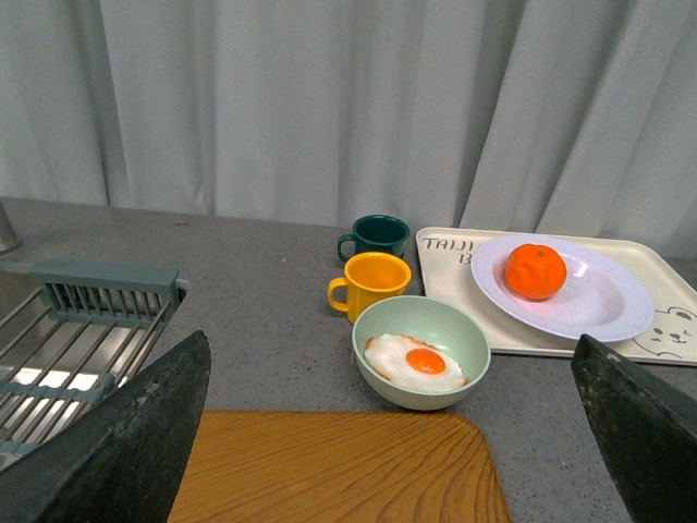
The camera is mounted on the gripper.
Of point (460, 453) and point (597, 271), the lower depth value goes to point (460, 453).
Of point (398, 215) and point (285, 75), the more remote from the camera is point (398, 215).
From where the picture was taken, point (620, 247) is about 27.5in away.
In the depth comparison of point (463, 22) and point (523, 449), the closer one is point (523, 449).
